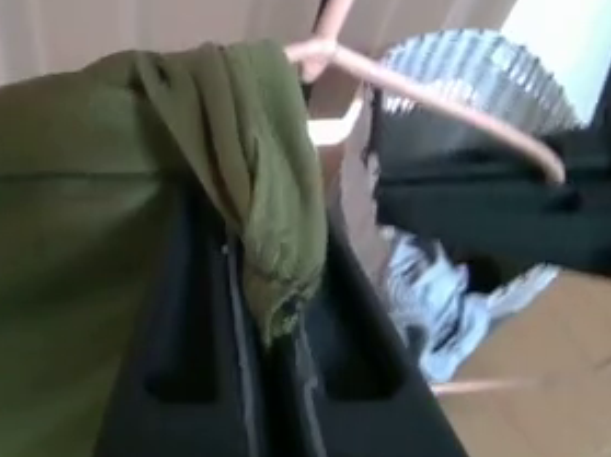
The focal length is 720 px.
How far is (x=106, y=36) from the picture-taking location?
924 mm

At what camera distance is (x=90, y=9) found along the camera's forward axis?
871mm

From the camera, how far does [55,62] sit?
896 millimetres

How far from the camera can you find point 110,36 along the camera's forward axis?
36.60 inches

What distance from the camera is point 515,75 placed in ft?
4.103
